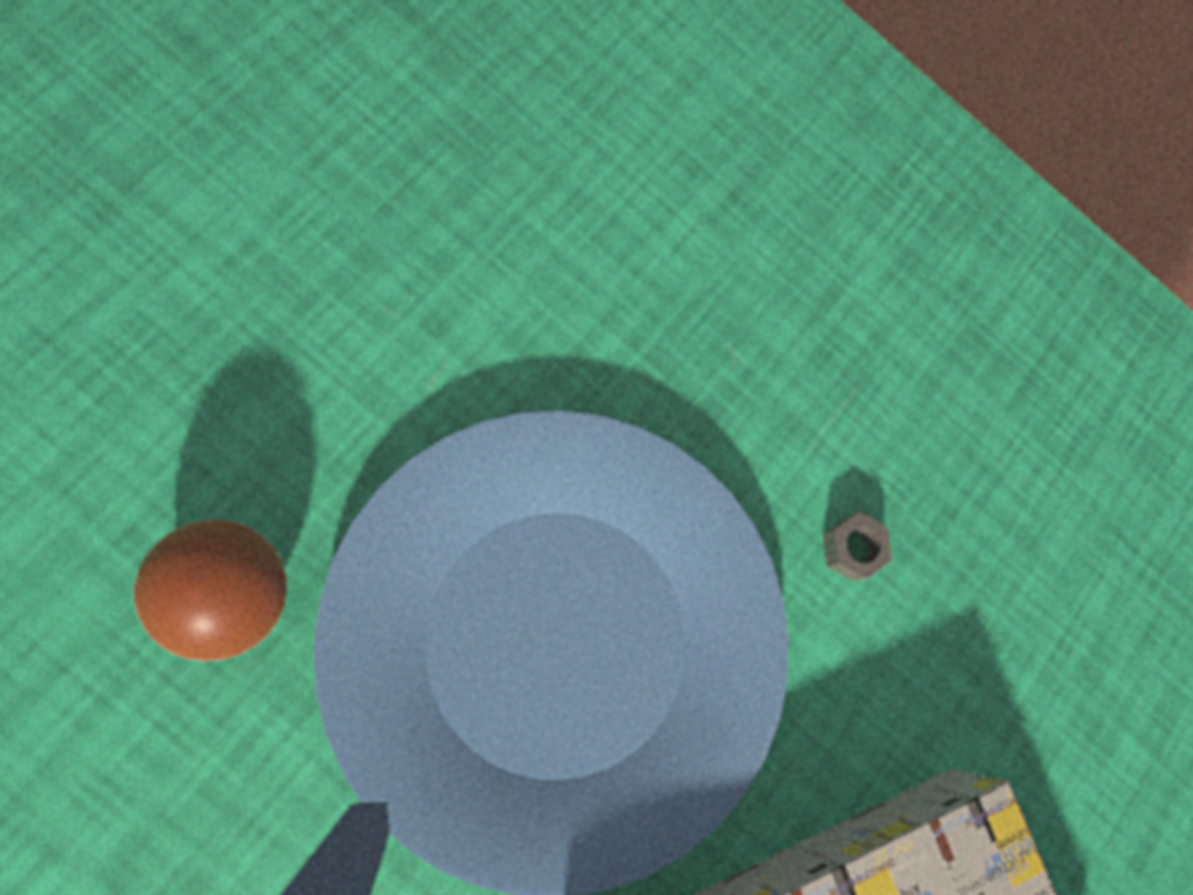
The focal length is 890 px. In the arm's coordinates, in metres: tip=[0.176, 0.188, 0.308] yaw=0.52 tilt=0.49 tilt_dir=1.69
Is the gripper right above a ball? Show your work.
Ball: at (211, 590)
Where the gripper would land: (544, 706)
Gap right in the picture: about -0.119 m
Gap up in the picture: about 0.043 m
Picture right, in the arm's axes = (cos(yaw), sin(yaw)) = (cos(0.52), sin(0.52)) = (0.868, 0.497)
Picture up, in the arm's axes = (-sin(yaw), cos(yaw)) = (-0.497, 0.868)
Move = gap right * picture right + gap up * picture up = -0.119 * (0.868, 0.497) + 0.043 * (-0.497, 0.868) = (-0.125, -0.022) m
Target = tip + move = (0.176, 0.188) + (-0.125, -0.022) = (0.051, 0.166) m
Distance to move = sqrt((-0.125)^2 + (-0.022)^2) = 0.127 m
Lined up (within 0.02 m)? 0.127 >= 0.02, so no
